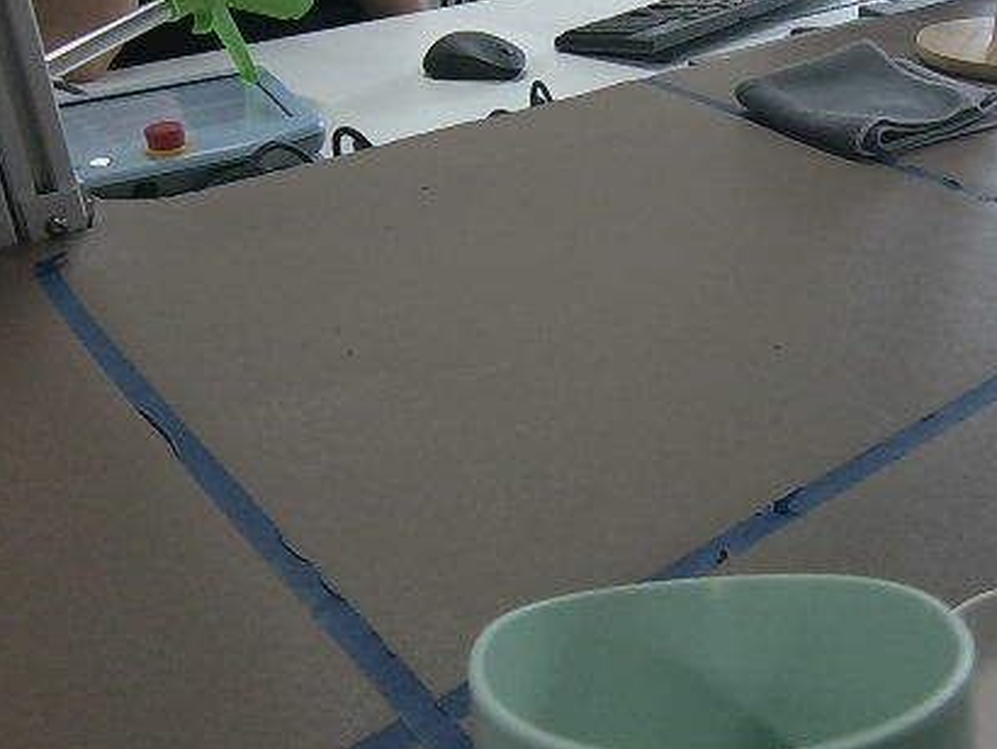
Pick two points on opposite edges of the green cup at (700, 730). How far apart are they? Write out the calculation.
Actual span ≈ 6.2 cm
Endpoints: (475, 730), (973, 730)
Apparent span = 973 - 475 = 498 px
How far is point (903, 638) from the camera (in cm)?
15.8
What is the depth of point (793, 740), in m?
0.167
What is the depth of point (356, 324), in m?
0.474
